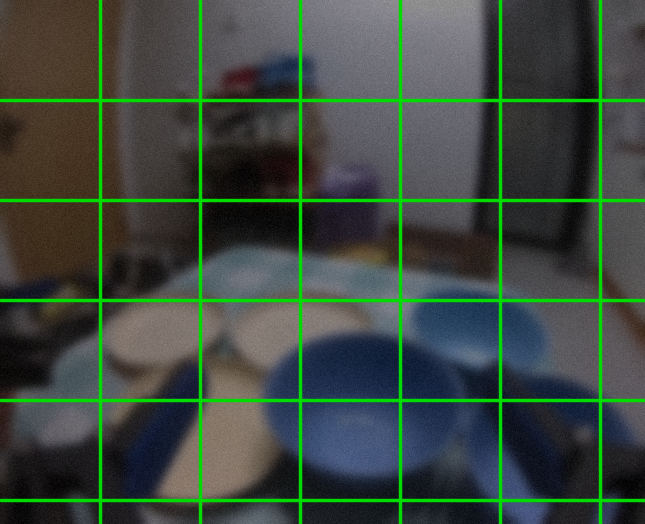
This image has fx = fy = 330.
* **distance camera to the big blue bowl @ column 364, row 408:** 32 cm
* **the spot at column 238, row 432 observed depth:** 30 cm
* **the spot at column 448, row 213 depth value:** 131 cm
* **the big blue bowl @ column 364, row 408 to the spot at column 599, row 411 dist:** 24 cm
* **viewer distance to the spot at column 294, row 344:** 45 cm
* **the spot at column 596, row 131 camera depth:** 133 cm
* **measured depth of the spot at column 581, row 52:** 120 cm
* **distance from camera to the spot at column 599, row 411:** 20 cm
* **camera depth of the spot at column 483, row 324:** 40 cm
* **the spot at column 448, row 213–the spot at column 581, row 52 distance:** 144 cm
